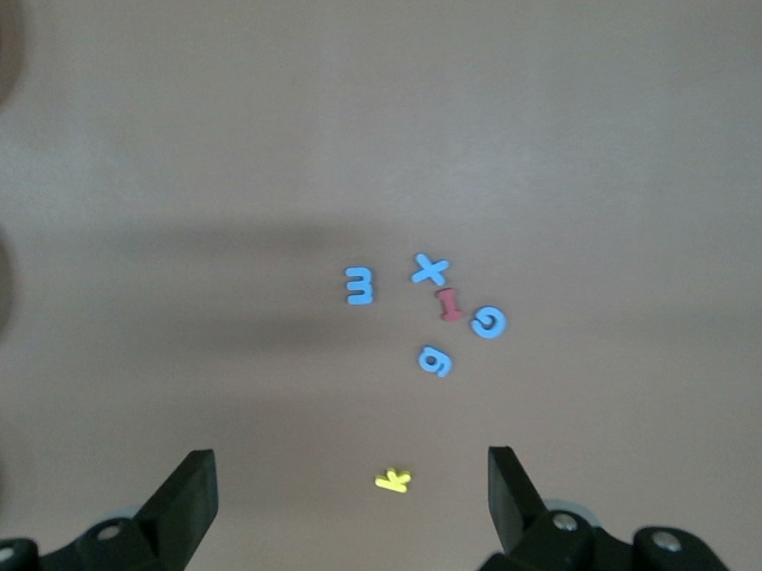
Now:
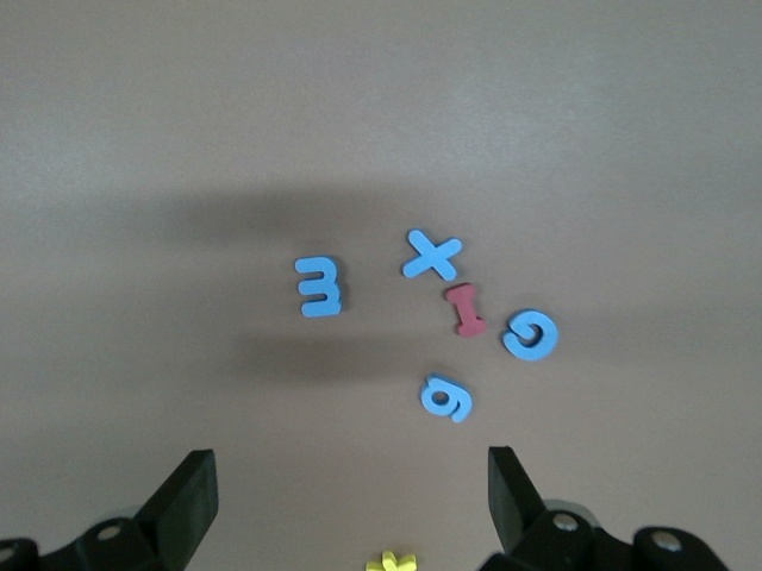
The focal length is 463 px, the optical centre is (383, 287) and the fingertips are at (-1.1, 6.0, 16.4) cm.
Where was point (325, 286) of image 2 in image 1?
[364, 285]
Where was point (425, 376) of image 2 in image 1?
[422, 346]
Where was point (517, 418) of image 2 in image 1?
[480, 376]
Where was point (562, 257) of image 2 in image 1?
[510, 274]
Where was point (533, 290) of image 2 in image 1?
[493, 294]
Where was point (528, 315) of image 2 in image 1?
[487, 309]
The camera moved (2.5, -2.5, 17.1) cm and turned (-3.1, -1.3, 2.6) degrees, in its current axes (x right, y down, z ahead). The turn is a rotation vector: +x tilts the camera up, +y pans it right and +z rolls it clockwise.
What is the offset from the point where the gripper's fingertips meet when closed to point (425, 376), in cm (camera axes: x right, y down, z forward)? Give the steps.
In image 1: (422, 346)
Lens distortion: small
Without the rotation = (422, 346) rotated by (3.1, 1.3, -2.6) degrees = (434, 319)
Parallax in y = 319 - 376 = -57 px
Pixels from centre = 319 - 287 = 32 px
Depth = (focal length * move down - pixels from centre * move ahead) / parallax = (463 * (-2.5) - 32 * 17.1) / (-57) = (-1157.5 - 547.2) / (-57) = -1704.7 / (-57) = 29.9 cm
Right of the camera = (x - centre x) * depth / focal length = (425 - 383) * 29.9 / 463 = 2.7 cm
Down from the camera = (y - centre y) * depth / focal length = (376 - 287) * 29.9 / 463 = 5.7 cm
From the fingertips = (right, down, depth) - fingertips = (2.7, 5.7, 29.9) - (-1.1, 6.0, 16.4) = (3.8, -0.3, 13.5) cm
Would closing now pinch that exact spot? no
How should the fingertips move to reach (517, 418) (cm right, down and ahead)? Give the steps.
In image 1: (480, 376)
Lens distortion: small
Without the rotation = (480, 376) rotated by (3.1, 1.3, -2.6) degrees = (493, 346)
Parallax in y = 346 - 418 = -72 px
Pixels from centre = 346 - 287 = 59 px
Depth = (focal length * move down - pixels from centre * move ahead) / parallax = (463 * (-2.5) - 59 * 17.1) / (-72) = (-1157.5 - 1008.9) / (-72) = -2166.4 / (-72) = 30.1 cm
Right of the camera = (x - centre x) * depth / focal length = (517 - 383) * 30.1 / 463 = 8.7 cm
Down from the camera = (y - centre y) * depth / focal length = (418 - 287) * 30.1 / 463 = 8.5 cm
From the fingertips = (right, down, depth) - fingertips = (8.7, 8.5, 30.1) - (-1.1, 6.0, 16.4) = (9.8, 2.5, 13.7) cm
Would closing now pinch that exact spot? no
